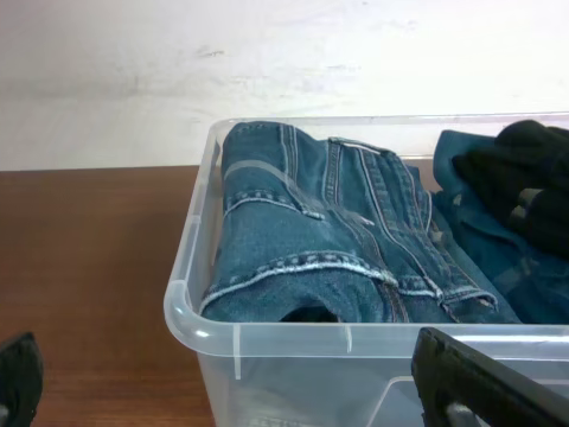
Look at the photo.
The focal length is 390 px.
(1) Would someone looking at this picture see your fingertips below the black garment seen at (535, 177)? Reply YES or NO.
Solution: YES
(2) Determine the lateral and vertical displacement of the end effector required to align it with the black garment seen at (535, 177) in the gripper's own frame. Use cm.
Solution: right: 23.3 cm, down: 3.0 cm
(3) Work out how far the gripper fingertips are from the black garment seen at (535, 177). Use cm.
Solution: 31.1 cm
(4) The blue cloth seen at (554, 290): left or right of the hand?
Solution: right
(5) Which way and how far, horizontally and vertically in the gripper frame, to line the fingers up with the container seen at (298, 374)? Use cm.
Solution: right: 3.3 cm, down: 8.0 cm
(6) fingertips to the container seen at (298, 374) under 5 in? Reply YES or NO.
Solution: YES
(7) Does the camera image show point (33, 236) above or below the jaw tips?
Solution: above
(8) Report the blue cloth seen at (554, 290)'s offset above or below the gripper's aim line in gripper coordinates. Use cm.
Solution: down: 8.2 cm
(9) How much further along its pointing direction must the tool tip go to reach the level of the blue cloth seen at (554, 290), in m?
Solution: 0.133 m
